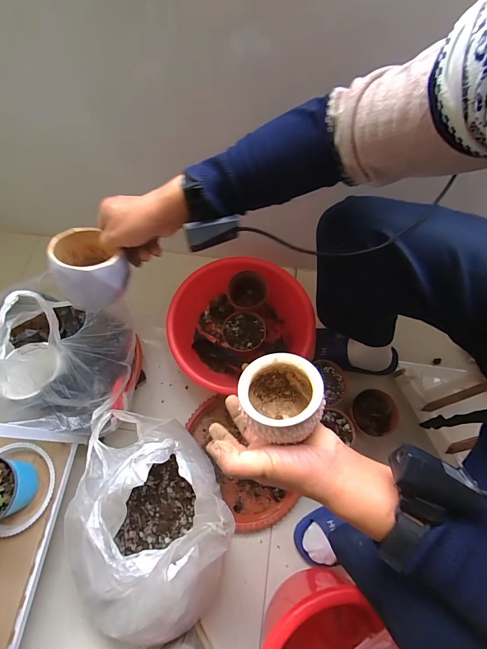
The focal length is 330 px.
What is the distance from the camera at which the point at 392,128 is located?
309 millimetres

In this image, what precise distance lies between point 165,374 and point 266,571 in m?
0.504

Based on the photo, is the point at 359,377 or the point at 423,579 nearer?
the point at 423,579

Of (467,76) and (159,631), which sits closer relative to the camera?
(467,76)

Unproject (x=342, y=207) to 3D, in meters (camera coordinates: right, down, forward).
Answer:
(0.161, -0.190, 0.539)

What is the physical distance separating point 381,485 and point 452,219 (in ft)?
1.305

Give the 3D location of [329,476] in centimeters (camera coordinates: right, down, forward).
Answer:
(8.1, 14.5, 31.5)

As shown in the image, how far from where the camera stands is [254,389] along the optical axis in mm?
378

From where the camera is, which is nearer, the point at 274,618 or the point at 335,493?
the point at 335,493

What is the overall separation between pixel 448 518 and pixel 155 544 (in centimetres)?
62.8

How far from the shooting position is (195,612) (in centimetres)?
63.8

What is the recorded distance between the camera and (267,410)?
0.381 metres

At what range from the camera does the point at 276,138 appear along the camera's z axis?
391mm

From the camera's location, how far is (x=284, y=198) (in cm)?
45.1

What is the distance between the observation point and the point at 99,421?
2.066ft

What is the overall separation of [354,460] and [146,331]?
158.8 centimetres

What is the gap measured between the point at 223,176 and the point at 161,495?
680 mm

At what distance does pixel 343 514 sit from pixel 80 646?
714mm

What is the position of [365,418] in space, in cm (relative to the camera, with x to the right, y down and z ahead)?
(28.1, 21.7, 76.2)

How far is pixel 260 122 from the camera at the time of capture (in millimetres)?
1144

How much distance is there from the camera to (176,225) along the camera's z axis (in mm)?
450

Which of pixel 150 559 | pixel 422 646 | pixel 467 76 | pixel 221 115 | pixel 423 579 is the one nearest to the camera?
pixel 467 76

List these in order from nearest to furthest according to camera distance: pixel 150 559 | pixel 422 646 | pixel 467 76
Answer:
pixel 467 76
pixel 422 646
pixel 150 559
